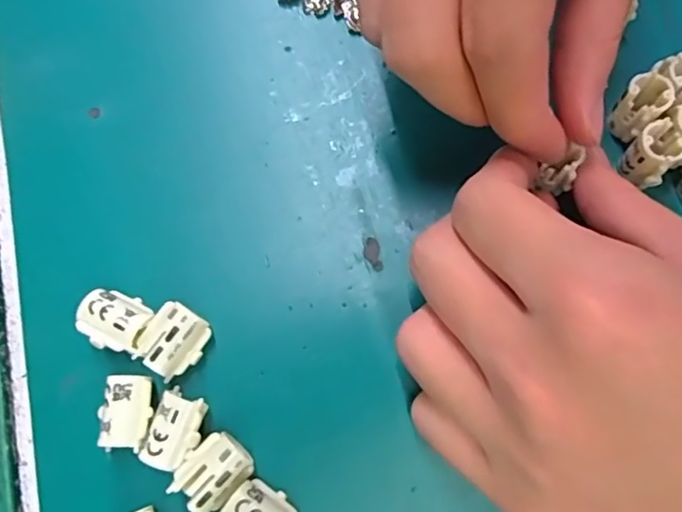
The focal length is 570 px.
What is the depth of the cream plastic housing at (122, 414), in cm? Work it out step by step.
Edge pixels: (133, 375), (134, 453)
Real size ≈ 2.4 cm
Size in pixels = √((134 - 133)² + (453 - 375)²) = 78 px
Distance = focal length × real size / size in pixels = 570 × 2.4 / 78 = 17.5 cm
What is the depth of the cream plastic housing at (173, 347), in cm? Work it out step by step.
Edge pixels: (195, 313), (149, 369)
Real size ≈ 2.4 cm
Size in pixels = √((195 - 149)² + (369 - 313)²) = 72 px
Distance = focal length × real size / size in pixels = 570 × 2.4 / 72 = 19.0 cm
